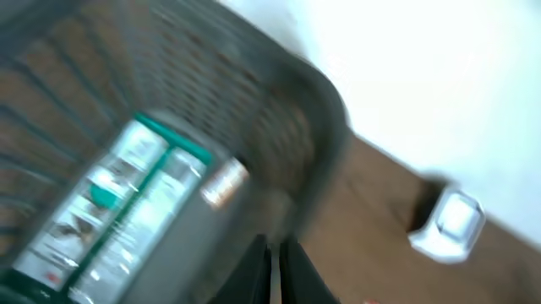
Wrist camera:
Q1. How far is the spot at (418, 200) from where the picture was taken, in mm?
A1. 590

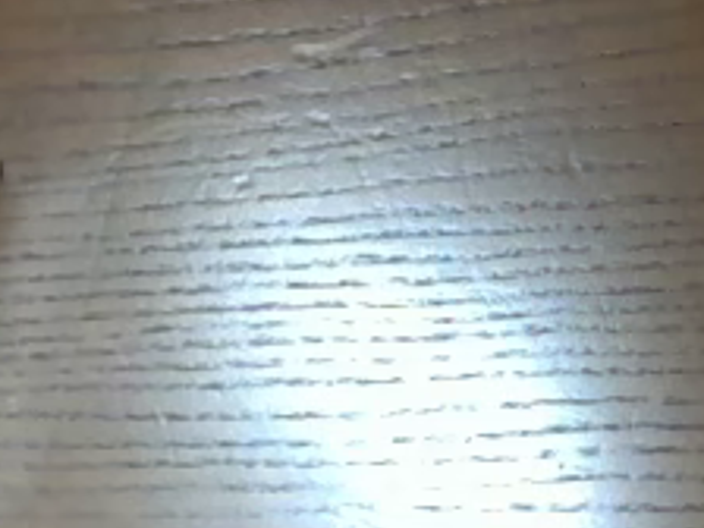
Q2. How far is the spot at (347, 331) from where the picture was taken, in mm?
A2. 176

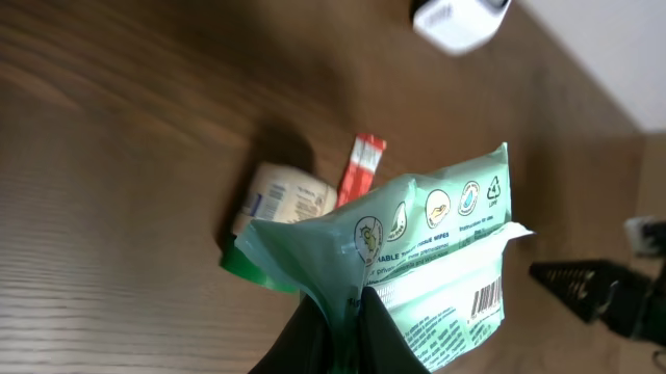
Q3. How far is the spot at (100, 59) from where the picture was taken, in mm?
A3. 224

